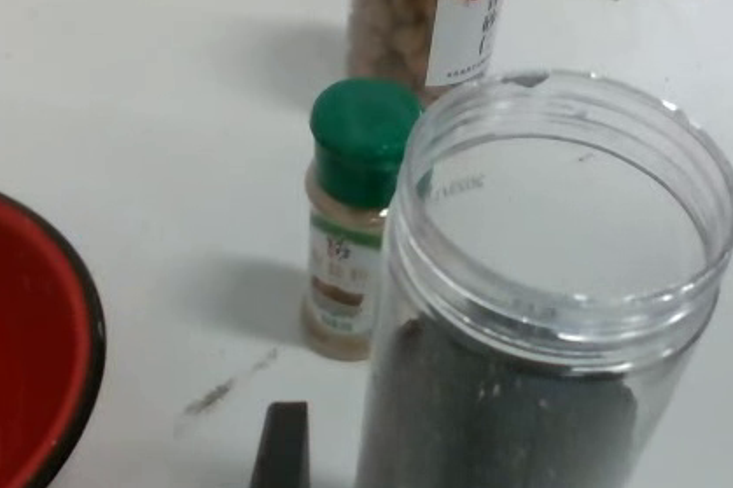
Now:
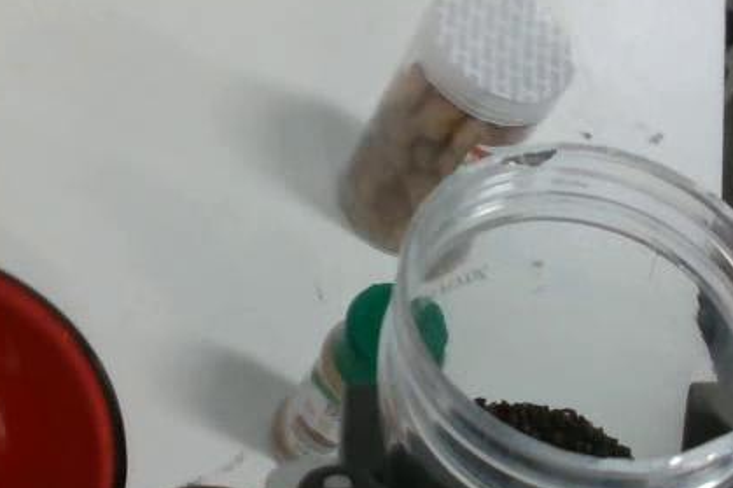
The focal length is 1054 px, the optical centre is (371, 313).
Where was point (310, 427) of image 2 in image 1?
[326, 284]
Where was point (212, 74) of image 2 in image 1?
[195, 25]
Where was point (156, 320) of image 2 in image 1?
[163, 246]
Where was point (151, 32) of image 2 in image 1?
[129, 3]
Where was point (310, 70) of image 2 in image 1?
[297, 2]
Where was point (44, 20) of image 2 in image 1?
[21, 15]
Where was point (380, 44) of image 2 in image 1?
out of view
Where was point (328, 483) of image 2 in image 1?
on the gripper
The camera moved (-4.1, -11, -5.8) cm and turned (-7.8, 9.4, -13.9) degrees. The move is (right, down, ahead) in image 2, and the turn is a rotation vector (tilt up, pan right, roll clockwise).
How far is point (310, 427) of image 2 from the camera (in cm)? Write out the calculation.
Same point in image 1: (326, 284)
Lens distortion: small
With the camera's turn undone = (326, 284) rotated by (7.8, -9.4, 13.9) degrees = (176, 106)
Shift in y = 106 - 427 = -321 px
Pixels from centre = 106 - 313 = -207 px
Depth = (focal length * move down - pixels from centre * move ahead) / shift = (1054 * (-11) - (-207) * (-5.8)) / (-321) = (-11594 - 1200.6) / (-321) = -12794.6 / (-321) = 39.9 cm
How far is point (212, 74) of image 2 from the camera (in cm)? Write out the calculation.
Same point in image 1: (195, 25)
Lens distortion: small
With the camera's turn undone = (195, 25) rotated by (7.8, -9.4, 13.9) degrees = (99, -209)
Shift in y = -209 - 74 = -283 px
Pixels from centre = -209 - 313 = -522 px
Depth = (focal length * move down - pixels from centre * move ahead) / shift = (1054 * (-11) - (-522) * (-5.8)) / (-283) = (-11594 - 3027.6) / (-283) = -14621.6 / (-283) = 51.7 cm
